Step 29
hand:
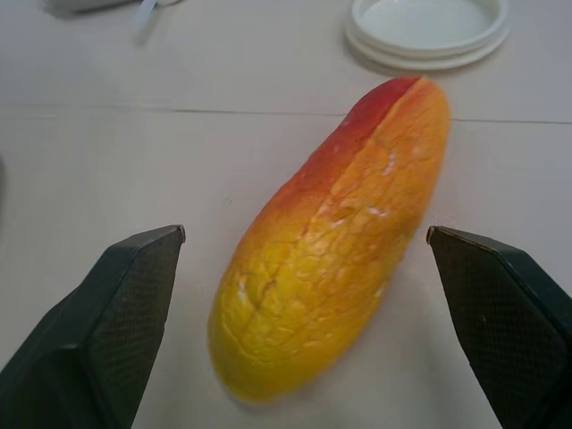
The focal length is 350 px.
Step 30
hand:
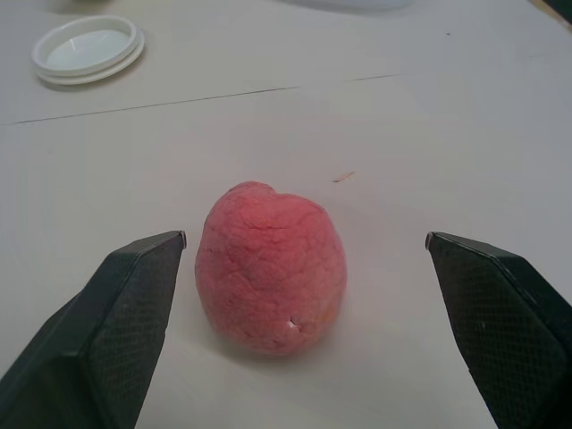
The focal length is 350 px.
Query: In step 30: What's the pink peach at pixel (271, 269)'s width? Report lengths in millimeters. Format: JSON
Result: {"value_mm": 58}
